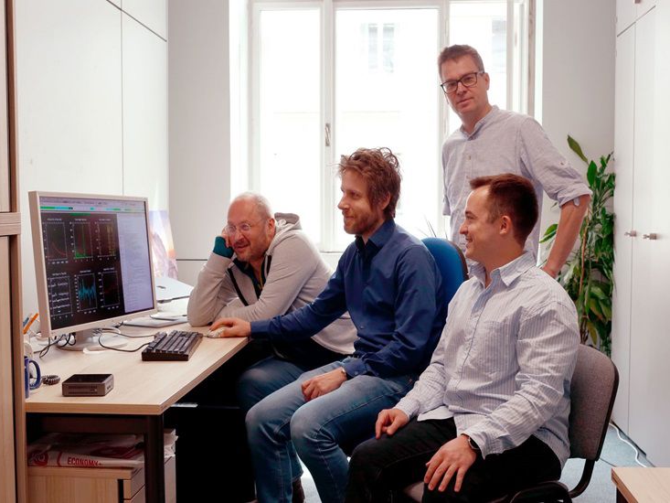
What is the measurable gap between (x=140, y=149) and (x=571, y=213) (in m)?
2.40

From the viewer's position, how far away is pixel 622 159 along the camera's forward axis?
12.2ft

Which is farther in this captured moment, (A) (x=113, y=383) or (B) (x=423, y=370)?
(B) (x=423, y=370)

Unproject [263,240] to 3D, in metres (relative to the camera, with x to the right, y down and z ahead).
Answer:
(-0.28, -0.04, 2.75)

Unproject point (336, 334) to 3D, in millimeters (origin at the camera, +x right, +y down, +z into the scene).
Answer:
(7, 310, 2670)

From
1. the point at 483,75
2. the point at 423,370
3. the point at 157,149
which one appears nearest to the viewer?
the point at 423,370

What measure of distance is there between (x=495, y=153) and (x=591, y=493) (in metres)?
1.53

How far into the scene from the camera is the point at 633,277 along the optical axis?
353 cm

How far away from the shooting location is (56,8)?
2954 mm

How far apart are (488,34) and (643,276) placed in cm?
209

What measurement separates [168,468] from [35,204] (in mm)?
836

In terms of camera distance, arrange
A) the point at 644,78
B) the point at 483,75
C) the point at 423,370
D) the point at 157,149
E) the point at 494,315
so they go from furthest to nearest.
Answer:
the point at 157,149 → the point at 644,78 → the point at 483,75 → the point at 423,370 → the point at 494,315

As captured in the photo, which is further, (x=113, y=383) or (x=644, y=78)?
(x=644, y=78)

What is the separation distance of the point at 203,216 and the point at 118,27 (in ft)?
4.24

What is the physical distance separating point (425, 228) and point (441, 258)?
2397mm

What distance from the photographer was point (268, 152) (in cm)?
484

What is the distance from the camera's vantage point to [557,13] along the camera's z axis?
421 centimetres

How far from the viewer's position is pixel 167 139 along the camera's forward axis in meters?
4.43

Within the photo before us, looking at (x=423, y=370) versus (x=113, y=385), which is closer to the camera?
(x=113, y=385)

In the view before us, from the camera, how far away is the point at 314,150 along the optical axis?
4.81 m

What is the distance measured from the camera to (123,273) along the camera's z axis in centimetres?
246

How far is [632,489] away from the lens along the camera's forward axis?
111cm

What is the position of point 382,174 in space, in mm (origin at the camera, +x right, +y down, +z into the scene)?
(153, -249, 2296)
